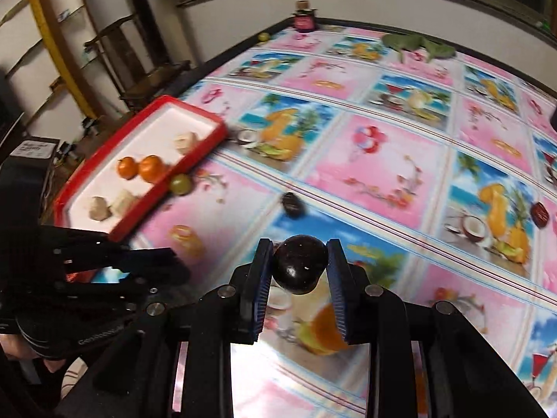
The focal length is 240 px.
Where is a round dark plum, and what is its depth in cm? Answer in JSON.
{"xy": [300, 264], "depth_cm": 10.7}
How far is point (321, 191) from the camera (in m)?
0.24
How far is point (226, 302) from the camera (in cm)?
7.2
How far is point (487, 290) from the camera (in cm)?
15.0
